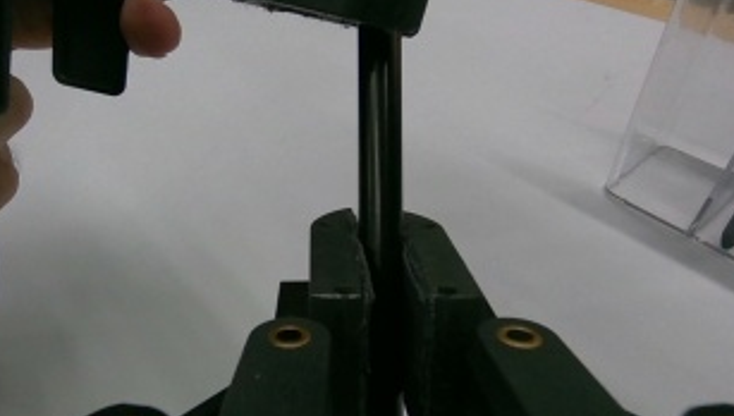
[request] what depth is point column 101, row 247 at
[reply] approx. 0.245 meters
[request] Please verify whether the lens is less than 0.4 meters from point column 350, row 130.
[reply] yes
